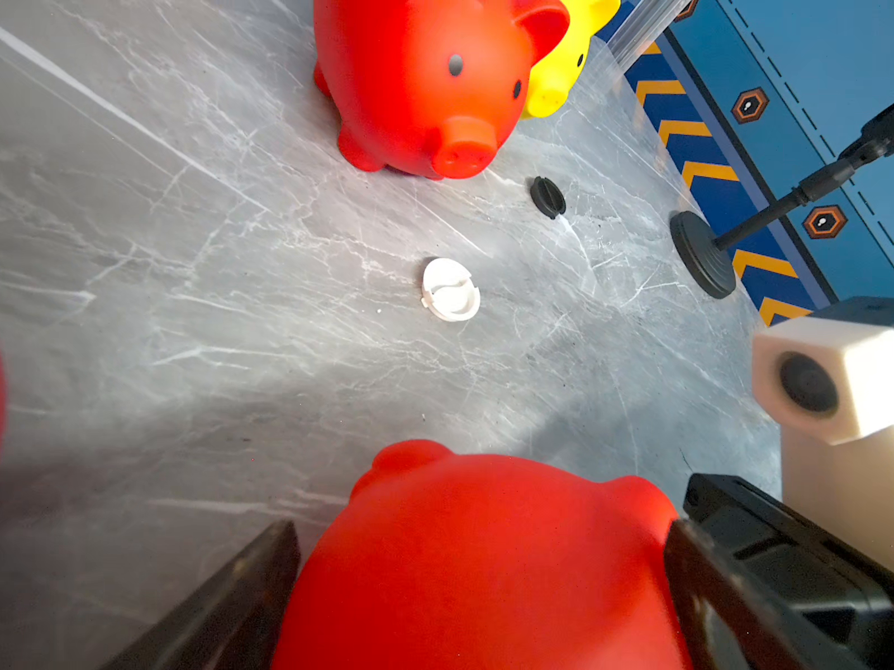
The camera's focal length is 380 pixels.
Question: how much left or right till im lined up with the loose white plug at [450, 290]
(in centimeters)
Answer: left: 1.9 cm

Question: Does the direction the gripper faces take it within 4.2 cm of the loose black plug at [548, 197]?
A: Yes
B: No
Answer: B

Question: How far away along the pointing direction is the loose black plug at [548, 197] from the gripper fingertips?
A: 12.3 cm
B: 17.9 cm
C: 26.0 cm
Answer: C

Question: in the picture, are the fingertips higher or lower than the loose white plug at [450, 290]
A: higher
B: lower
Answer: B

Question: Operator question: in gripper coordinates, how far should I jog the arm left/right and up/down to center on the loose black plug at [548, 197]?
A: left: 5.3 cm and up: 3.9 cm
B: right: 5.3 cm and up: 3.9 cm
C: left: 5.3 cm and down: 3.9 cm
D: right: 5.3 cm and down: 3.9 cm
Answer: B

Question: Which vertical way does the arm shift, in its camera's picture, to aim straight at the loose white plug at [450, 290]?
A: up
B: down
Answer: A

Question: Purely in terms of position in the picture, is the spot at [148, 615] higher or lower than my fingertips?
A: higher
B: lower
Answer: B

